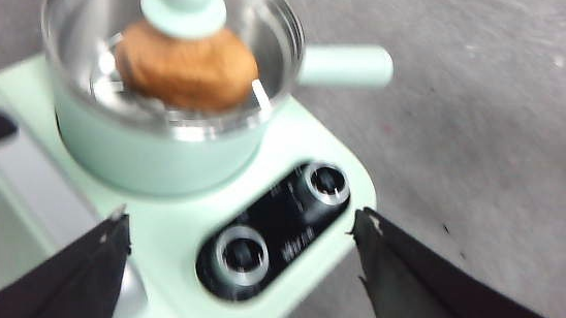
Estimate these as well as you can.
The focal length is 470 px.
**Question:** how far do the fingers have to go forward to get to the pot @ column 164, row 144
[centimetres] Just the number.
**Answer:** 12.5

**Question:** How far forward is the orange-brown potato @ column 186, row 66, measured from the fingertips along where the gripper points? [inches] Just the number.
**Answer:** 6.8

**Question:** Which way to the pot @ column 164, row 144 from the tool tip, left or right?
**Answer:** left

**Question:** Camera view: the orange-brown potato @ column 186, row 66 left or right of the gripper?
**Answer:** left

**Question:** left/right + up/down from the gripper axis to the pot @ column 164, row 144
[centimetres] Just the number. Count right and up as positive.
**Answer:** [-4.3, -3.3]

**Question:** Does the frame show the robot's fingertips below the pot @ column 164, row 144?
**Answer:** yes

